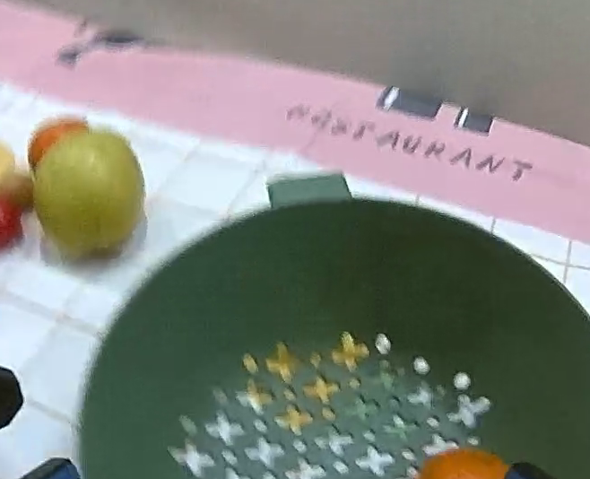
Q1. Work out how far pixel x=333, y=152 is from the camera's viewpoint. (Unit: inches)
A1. Roughly 17.0 in.

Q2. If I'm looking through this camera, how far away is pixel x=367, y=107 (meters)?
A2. Roughly 0.469 m.

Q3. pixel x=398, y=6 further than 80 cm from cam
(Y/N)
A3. N.

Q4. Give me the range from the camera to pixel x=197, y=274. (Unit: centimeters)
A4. Roughly 26.1 cm.

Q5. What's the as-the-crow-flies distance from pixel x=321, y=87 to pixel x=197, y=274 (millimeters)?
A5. Roughly 265 mm.

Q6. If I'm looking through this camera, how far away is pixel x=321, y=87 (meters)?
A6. Roughly 0.487 m.

